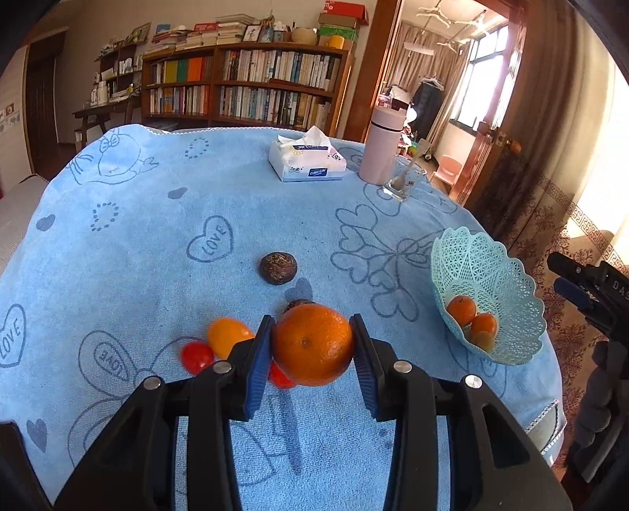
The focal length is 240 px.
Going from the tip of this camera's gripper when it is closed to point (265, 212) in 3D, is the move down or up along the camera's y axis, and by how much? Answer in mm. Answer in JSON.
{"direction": "up", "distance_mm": 101}

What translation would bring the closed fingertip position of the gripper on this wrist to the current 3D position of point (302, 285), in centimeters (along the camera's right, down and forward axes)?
(-1.0, -0.7, 13.2)

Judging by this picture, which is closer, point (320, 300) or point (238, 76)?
point (320, 300)

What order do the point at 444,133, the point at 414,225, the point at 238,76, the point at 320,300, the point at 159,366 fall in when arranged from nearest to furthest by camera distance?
the point at 159,366 < the point at 320,300 < the point at 414,225 < the point at 238,76 < the point at 444,133

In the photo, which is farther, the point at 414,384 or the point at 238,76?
the point at 238,76

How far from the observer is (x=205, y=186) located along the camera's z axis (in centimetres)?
34.8

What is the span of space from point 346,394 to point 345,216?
0.253 meters

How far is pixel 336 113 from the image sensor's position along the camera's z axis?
1152 millimetres

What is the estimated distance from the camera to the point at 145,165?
1.199 feet

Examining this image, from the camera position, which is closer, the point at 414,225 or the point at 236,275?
the point at 236,275

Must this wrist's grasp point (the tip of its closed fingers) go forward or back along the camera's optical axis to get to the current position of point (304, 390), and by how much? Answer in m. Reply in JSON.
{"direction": "forward", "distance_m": 0.053}

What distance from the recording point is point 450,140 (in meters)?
3.286

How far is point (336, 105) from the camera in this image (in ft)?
3.611

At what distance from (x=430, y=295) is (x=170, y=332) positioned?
302mm

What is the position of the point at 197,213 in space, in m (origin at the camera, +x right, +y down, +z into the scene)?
(-0.157, -0.063, 0.302)

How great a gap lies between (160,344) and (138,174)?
0.340 metres

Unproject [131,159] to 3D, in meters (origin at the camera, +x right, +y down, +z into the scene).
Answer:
(-0.348, -0.192, 0.339)

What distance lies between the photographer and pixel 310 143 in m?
0.421

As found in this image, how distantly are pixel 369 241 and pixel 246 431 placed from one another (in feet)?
0.909

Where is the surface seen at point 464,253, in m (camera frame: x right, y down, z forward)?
(0.233, -0.009, 0.320)

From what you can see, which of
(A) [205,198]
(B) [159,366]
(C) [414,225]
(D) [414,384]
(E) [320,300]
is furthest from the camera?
(C) [414,225]

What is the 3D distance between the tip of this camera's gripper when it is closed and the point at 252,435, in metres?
0.110

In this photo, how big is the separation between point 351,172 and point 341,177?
0.216ft

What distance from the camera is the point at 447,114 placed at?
328.2cm

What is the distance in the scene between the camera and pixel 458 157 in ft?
9.805

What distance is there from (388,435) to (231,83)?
5.594ft

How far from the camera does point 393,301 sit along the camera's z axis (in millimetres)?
269
